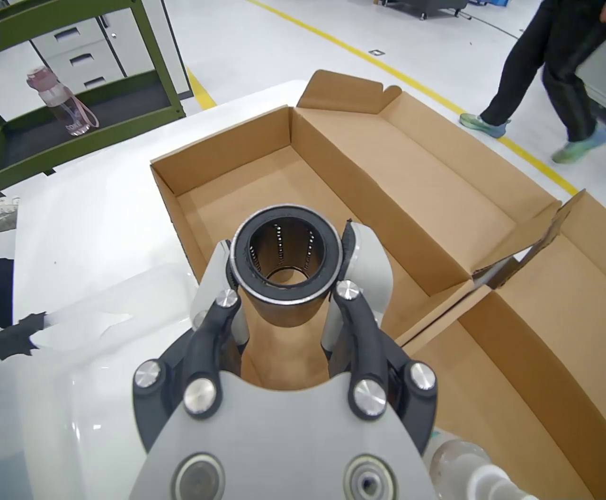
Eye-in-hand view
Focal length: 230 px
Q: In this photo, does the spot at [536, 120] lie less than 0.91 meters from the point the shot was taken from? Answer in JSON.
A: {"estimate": false}
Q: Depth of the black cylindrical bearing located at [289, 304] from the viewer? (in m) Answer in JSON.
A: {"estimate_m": 0.096}
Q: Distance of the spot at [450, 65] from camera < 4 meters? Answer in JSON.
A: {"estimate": true}
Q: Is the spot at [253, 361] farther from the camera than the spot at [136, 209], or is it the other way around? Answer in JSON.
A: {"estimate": "spot at [136, 209]"}
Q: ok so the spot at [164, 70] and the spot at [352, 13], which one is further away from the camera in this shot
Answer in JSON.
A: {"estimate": "spot at [352, 13]"}
